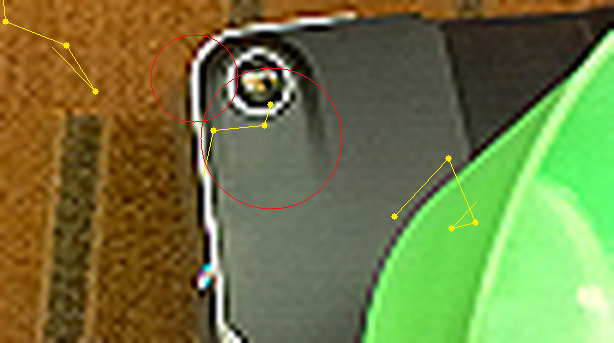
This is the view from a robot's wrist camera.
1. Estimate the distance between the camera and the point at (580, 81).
approx. 4.7 in
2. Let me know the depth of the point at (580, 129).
approx. 6.4 in
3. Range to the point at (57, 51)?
approx. 28.0 in
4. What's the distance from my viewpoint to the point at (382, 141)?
approx. 18.3 in
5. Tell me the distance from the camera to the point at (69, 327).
approx. 26.5 in
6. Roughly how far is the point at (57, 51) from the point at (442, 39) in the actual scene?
approx. 19.4 in
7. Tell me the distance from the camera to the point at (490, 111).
approx. 20.4 in
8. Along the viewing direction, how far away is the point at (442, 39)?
approx. 19.7 in
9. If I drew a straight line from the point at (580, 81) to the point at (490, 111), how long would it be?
approx. 16.4 in
